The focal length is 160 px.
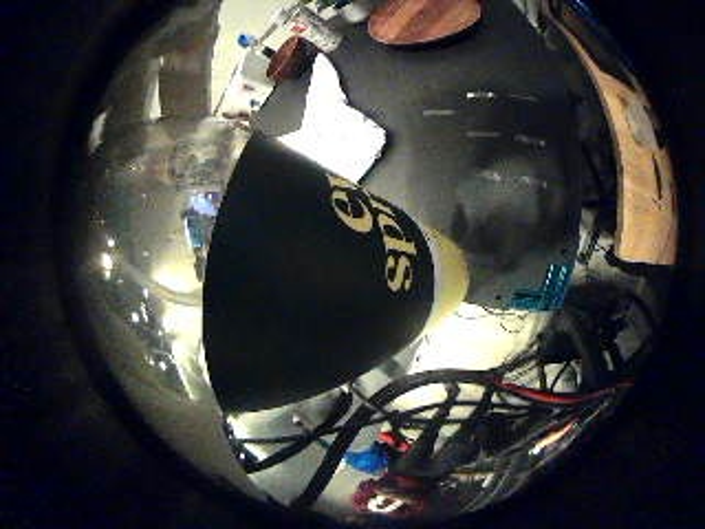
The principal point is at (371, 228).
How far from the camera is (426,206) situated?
270 mm

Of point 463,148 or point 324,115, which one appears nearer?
point 463,148

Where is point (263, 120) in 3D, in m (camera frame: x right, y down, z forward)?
(-0.476, -0.440, 0.529)

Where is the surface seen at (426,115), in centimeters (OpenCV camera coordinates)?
(8.7, -19.0, 24.8)

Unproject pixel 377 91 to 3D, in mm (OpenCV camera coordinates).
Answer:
(3, -279, 285)

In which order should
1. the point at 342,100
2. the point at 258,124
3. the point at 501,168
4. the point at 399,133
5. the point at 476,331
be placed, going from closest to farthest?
the point at 501,168 → the point at 399,133 → the point at 342,100 → the point at 258,124 → the point at 476,331

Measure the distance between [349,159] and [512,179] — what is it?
0.269 m

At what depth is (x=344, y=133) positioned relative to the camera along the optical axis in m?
0.273

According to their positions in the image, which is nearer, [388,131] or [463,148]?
[463,148]

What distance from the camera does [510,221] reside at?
0.673 feet

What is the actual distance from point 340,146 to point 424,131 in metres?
0.152

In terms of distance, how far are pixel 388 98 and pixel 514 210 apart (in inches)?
11.93

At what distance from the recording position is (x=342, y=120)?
0.903ft

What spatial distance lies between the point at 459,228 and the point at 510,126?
18.5 centimetres

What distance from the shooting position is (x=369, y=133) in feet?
0.856

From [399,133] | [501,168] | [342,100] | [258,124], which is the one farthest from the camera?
[258,124]

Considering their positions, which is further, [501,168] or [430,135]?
[430,135]

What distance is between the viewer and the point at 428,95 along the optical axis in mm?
240

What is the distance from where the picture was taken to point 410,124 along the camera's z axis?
264 mm

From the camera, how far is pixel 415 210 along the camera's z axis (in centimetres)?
27.9

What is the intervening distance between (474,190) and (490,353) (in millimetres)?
1537

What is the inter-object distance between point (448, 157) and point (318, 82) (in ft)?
1.274

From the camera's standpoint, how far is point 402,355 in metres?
0.294
